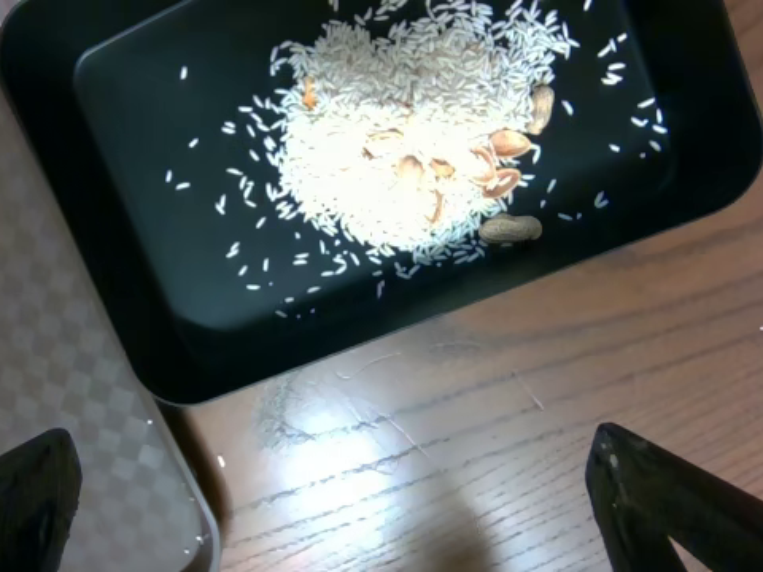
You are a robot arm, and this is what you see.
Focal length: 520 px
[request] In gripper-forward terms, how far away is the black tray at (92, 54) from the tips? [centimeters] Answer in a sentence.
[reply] The approach-axis offset between the TCP and the black tray at (92, 54) is 20.3 centimeters.
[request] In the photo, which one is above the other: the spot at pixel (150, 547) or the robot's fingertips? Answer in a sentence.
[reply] The robot's fingertips appear above the spot at pixel (150, 547) in the photo.
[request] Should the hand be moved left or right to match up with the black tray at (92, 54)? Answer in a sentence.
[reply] To bring the tool in line with the black tray at (92, 54), nudge it left.
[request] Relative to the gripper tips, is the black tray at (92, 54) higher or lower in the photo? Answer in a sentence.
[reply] In the photo, the black tray at (92, 54) appears higher than the gripper tips.
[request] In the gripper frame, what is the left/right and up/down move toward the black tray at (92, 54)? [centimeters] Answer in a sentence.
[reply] To line the gripper up with the black tray at (92, 54) in its own frame, it should move 11.4 centimeters left and 6.9 centimeters up.
